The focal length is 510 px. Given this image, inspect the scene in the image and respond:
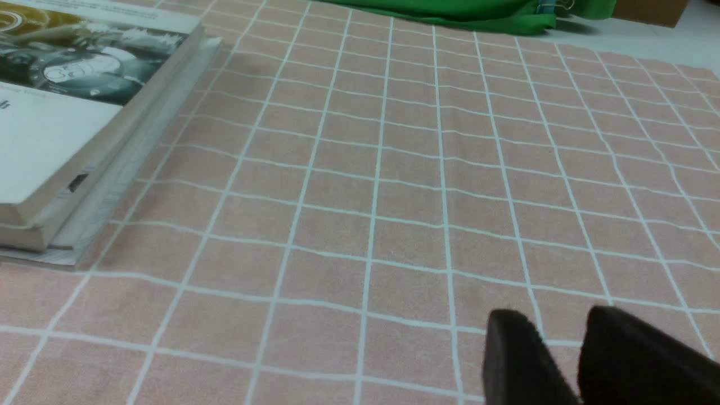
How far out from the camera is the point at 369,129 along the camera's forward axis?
46.8 centimetres

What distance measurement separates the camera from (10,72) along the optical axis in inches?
14.42

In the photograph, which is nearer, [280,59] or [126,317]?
[126,317]

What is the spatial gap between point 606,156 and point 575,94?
0.13 metres

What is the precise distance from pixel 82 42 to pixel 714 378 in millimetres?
471

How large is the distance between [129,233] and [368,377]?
0.575 ft

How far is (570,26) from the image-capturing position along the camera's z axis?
2.567ft

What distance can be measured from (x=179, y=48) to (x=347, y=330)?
0.987 ft

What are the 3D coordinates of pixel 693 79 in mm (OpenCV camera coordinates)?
(444, -171, 679)

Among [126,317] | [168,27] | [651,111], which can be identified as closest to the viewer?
[126,317]

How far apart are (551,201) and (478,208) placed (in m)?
0.07

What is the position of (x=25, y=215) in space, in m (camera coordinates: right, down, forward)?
(-0.179, 0.005, 0.274)

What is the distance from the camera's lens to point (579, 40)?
28.88 inches

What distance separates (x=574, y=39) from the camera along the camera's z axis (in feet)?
2.41

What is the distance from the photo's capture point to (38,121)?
32.3 centimetres

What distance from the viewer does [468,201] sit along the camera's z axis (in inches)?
15.96

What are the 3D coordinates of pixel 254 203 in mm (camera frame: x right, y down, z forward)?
(-75, -2, 364)

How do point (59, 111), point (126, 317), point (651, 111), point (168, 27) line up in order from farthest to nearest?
1. point (651, 111)
2. point (168, 27)
3. point (59, 111)
4. point (126, 317)

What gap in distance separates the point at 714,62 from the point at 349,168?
647mm

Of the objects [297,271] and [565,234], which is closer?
[297,271]

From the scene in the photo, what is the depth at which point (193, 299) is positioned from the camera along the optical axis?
0.955 feet

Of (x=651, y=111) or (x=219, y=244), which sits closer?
(x=219, y=244)

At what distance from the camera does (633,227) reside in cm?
41.2
